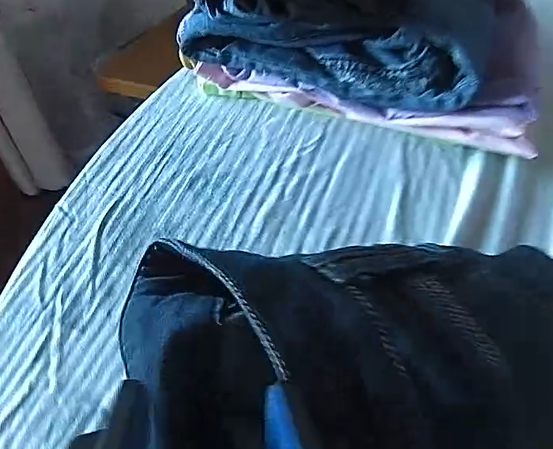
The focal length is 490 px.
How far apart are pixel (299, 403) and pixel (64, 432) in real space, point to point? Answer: 19.6 cm
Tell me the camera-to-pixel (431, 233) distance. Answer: 30.4 cm
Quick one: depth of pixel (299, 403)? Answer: 10.4 cm
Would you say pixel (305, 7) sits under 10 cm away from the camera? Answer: no
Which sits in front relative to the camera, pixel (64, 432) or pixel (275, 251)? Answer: pixel (64, 432)
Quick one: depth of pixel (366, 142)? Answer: 36.1 cm
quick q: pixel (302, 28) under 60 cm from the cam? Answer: yes
